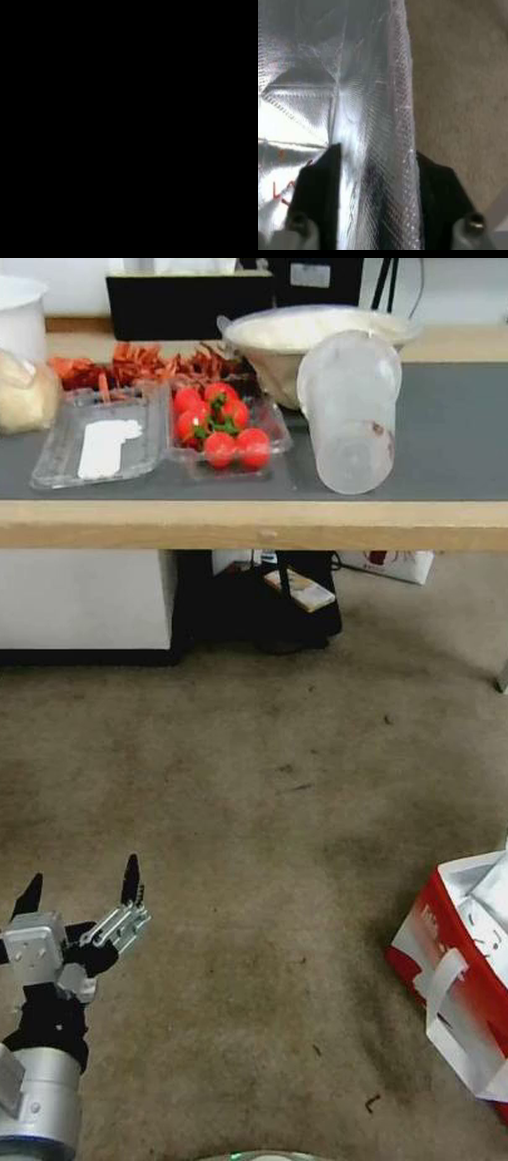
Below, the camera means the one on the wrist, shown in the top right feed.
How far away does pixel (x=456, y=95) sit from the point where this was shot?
~0.561 metres
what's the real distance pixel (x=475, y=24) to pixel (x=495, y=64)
~0.113 metres
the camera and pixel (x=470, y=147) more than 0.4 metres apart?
yes
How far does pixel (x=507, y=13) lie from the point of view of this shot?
~0.805 metres
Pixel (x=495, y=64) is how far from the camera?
~0.658 metres
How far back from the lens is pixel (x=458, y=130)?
~0.509 metres
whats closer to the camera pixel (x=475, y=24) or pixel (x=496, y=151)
pixel (x=496, y=151)
